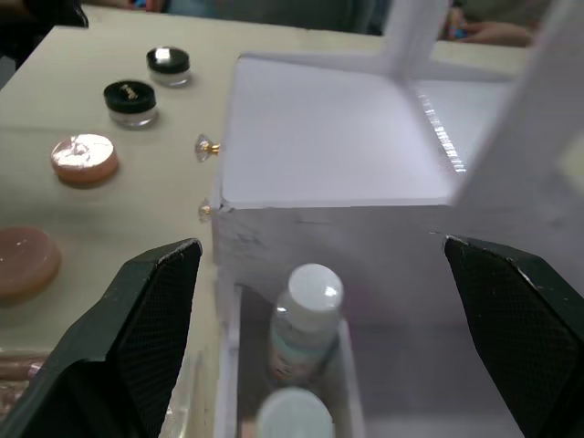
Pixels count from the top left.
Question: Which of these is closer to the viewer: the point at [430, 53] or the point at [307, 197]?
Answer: the point at [307, 197]

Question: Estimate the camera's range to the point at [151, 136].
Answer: approximately 14.2 in

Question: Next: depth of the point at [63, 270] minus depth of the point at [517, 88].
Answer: approximately 5.3 in

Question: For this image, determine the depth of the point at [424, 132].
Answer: approximately 8.2 in

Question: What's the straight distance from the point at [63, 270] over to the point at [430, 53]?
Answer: approximately 12.2 in

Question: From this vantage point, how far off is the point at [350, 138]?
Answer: approximately 7.8 in

